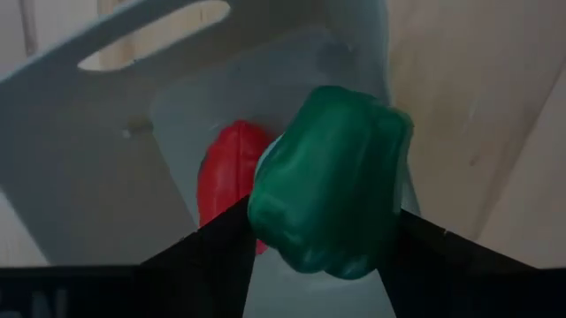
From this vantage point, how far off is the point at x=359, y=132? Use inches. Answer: approximately 2.9 inches
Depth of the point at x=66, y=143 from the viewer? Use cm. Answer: approximately 12.3 centimetres
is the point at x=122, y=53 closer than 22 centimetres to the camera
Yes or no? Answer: yes
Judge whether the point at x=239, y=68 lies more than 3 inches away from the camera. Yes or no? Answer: yes
